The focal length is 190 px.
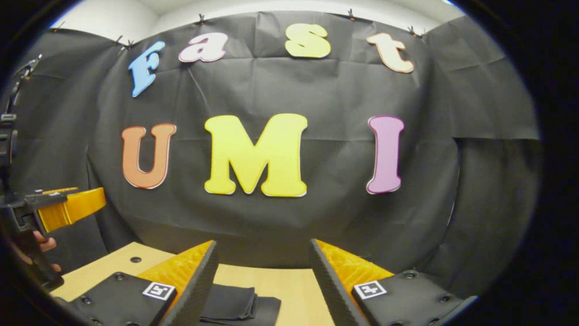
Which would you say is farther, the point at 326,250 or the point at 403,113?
the point at 403,113

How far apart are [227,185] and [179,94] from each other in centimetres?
47.3

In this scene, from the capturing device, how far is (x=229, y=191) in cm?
59.8

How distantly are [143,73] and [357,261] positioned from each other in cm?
105.1

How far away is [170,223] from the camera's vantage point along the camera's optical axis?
57.1 centimetres

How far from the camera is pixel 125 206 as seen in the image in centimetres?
55.4

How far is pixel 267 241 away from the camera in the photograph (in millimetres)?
607

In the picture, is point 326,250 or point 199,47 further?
point 199,47

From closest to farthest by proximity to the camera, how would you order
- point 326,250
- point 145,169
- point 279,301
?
point 326,250 < point 279,301 < point 145,169

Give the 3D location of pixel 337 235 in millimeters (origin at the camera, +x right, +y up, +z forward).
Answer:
(185, -301, 623)

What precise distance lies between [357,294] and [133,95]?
101.5 centimetres

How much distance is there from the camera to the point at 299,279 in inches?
21.76

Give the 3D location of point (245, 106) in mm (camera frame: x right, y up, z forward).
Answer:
(-150, 226, 607)

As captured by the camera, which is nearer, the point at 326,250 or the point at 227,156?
the point at 326,250

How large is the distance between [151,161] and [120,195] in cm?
26.4

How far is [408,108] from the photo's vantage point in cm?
59.9

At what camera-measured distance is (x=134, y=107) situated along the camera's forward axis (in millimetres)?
582

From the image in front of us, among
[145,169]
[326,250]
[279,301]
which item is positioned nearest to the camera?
[326,250]

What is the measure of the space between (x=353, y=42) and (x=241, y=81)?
0.56 meters

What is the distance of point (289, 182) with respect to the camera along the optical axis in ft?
1.95

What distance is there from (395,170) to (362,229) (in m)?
0.28

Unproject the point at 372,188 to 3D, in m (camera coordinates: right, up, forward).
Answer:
(0.297, -0.099, 0.604)

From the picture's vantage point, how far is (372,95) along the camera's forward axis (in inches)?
23.98
